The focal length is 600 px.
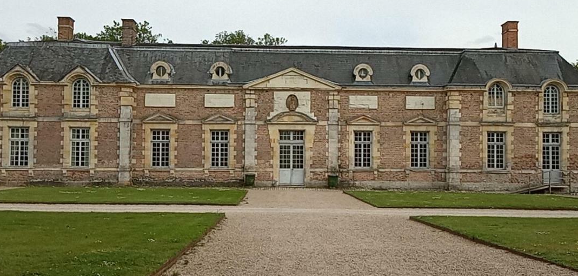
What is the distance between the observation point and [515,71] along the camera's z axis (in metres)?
27.5

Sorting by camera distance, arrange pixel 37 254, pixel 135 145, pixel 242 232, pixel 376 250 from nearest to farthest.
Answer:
pixel 37 254 → pixel 376 250 → pixel 242 232 → pixel 135 145

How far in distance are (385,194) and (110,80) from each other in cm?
1285

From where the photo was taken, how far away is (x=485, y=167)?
87.3 feet

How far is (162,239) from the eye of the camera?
9.52 meters

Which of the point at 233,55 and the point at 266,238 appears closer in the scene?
the point at 266,238

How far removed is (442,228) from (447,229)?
32 cm

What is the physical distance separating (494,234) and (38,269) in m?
7.73

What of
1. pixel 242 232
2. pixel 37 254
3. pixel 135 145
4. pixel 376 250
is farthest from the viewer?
pixel 135 145

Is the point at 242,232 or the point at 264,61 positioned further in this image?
the point at 264,61

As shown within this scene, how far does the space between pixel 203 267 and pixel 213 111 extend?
19.0m

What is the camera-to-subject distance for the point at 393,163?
2689cm

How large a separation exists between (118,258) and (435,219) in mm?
8099

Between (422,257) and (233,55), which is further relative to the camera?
(233,55)

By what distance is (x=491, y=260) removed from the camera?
8673 mm

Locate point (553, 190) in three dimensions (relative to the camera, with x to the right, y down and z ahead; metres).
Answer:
(11.76, 2.32, 26.41)

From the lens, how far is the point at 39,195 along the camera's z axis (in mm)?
19060

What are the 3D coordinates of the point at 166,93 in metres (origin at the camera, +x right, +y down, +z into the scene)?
(-5.43, -1.96, 26.63)

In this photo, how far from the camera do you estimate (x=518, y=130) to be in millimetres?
26796

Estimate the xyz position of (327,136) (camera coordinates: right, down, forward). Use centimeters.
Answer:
(175, -9, 2678)

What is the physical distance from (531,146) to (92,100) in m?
19.6

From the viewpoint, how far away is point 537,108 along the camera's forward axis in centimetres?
2679

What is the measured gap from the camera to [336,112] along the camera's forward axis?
2676 cm
